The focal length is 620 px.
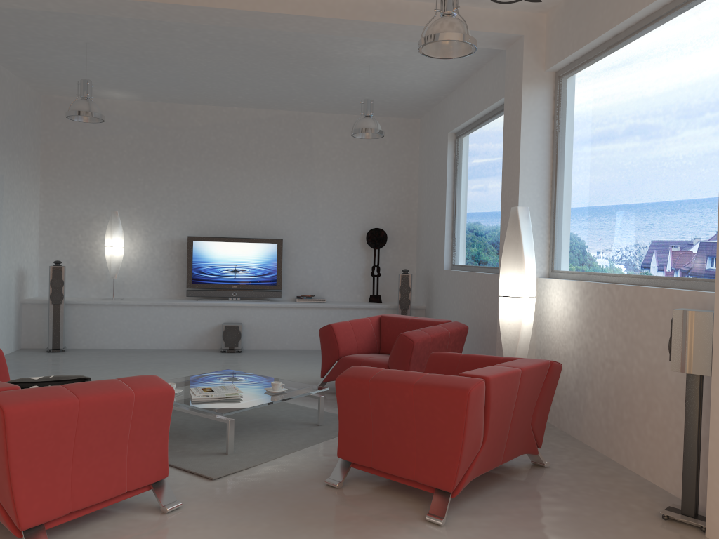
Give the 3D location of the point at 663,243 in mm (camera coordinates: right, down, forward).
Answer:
(1944, -168, 3977)

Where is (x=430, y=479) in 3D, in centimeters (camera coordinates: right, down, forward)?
(37, 111, 328)

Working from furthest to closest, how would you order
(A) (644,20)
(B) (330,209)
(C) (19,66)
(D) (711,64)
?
(B) (330,209), (C) (19,66), (A) (644,20), (D) (711,64)

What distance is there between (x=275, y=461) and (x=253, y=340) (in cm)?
481

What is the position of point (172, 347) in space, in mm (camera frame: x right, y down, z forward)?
(-2576, 1078, 8573)

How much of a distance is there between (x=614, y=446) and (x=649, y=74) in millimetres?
2519

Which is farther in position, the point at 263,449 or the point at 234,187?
the point at 234,187

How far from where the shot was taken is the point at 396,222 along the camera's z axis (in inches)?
380

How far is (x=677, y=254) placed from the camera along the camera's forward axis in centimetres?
385

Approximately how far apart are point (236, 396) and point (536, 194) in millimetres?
3052

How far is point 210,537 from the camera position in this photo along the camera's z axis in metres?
2.93

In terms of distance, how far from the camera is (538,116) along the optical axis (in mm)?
5435

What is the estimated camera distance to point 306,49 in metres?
6.53

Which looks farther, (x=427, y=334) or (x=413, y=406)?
(x=427, y=334)

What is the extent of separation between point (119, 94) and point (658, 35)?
7.03 m

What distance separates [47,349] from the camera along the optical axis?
8.02 m

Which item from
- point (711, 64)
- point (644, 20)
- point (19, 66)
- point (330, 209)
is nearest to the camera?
point (711, 64)

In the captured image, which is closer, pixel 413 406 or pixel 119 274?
pixel 413 406

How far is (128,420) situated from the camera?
3.06 metres

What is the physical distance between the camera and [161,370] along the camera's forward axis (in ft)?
23.0

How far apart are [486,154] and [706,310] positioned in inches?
166

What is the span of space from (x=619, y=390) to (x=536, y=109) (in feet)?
8.34

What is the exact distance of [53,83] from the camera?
322 inches
